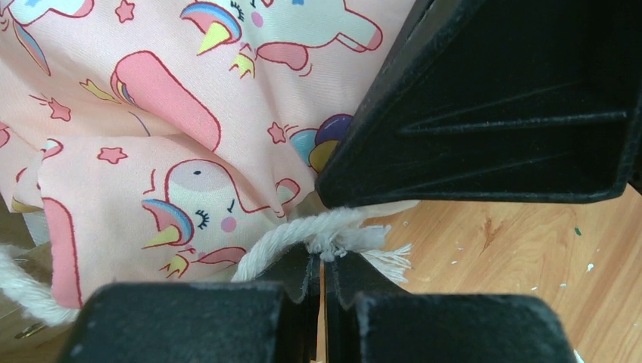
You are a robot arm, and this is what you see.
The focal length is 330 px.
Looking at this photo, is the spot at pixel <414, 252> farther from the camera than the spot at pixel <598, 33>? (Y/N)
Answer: Y
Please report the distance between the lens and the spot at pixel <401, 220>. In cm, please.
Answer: Looking through the camera, the spot at pixel <401, 220> is about 22.7 centimeters away.
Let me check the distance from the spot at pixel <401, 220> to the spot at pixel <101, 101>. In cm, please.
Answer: Measured in 3D, the distance from the spot at pixel <401, 220> to the spot at pixel <101, 101> is 18.4 centimeters.
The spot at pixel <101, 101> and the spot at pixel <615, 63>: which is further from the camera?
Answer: In this photo, of the spot at pixel <101, 101> and the spot at pixel <615, 63>, the more distant one is the spot at pixel <101, 101>.
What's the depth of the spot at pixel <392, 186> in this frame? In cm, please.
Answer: In camera coordinates, the spot at pixel <392, 186> has a depth of 10.2 centimeters.
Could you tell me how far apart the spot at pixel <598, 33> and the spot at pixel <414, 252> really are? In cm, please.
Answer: The direct distance between the spot at pixel <598, 33> and the spot at pixel <414, 252> works out to 16.9 centimeters.
